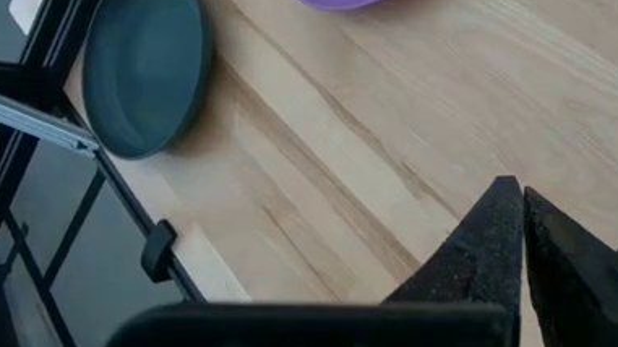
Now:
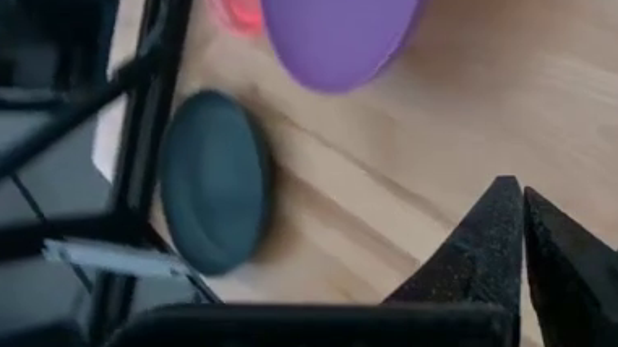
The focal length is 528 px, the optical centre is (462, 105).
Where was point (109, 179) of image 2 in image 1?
[25, 30]
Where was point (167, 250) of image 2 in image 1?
[80, 123]
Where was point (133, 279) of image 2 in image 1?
[33, 140]
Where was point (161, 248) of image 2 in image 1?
[73, 120]
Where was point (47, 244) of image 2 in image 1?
out of view
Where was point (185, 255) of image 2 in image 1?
[97, 130]
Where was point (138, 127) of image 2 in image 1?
out of view
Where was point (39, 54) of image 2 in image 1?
out of view
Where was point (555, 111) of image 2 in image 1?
[520, 70]
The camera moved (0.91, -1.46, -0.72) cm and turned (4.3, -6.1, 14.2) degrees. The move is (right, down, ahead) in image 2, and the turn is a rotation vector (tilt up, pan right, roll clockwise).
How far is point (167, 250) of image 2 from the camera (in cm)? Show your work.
Match in image 1: (80, 123)
Lens distortion: small
Without the rotation = (80, 123) rotated by (-4.3, 6.1, -14.2) degrees = (175, 242)
Disparity in x = 175 − 167 = 8 px, too small to triangulate
Depth by eye ≈ 63.8 cm
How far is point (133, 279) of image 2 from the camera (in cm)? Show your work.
Match in image 1: (33, 140)
Lens distortion: too large to triangulate
Depth by eye ≈ 67.7 cm
